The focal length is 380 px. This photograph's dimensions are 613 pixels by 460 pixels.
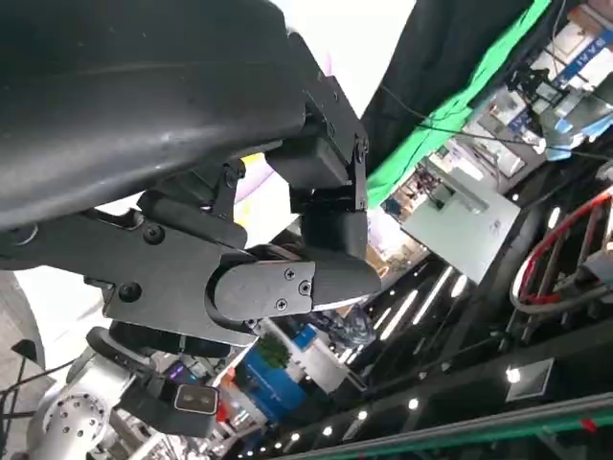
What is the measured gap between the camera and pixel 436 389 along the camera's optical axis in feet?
11.154

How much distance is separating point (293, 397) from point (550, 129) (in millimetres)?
4964

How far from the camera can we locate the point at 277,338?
4643 millimetres

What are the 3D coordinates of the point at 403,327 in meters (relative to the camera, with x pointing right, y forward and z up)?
(1.189, 4.876, -1.243)

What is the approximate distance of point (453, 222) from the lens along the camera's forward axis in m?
1.509

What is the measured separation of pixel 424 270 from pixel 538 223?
1.508 metres

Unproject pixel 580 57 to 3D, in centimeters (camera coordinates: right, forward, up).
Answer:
(303.8, 420.6, 196.7)

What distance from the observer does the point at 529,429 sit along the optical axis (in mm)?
2290

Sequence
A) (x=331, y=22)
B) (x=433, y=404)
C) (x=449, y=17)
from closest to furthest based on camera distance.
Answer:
(x=331, y=22), (x=449, y=17), (x=433, y=404)

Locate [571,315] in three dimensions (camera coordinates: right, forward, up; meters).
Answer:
(2.080, 2.989, -0.678)

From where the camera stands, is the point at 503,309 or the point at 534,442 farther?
the point at 503,309

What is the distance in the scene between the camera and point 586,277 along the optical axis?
3.115 meters

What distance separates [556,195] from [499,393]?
2.866 meters

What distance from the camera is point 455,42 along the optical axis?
0.737m

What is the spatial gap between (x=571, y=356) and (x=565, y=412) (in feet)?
1.711

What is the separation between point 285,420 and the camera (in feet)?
17.563

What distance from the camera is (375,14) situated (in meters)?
0.421

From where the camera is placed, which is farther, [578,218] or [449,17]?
[578,218]

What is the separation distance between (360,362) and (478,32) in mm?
4884

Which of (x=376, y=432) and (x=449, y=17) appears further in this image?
(x=376, y=432)

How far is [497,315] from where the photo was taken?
3917mm

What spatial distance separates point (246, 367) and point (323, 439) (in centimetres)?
132.9

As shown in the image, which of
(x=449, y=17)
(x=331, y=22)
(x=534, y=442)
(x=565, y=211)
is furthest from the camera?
(x=565, y=211)
